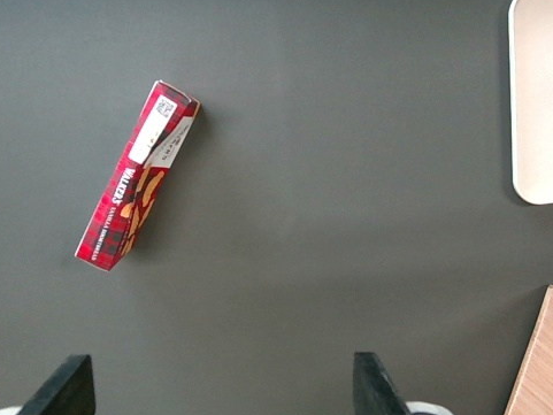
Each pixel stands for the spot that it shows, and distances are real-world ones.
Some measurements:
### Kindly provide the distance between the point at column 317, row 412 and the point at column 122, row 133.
18.0 in

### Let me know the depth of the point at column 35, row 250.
22.1 in

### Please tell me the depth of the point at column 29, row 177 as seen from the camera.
21.5 in

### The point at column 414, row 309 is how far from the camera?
23.7 in

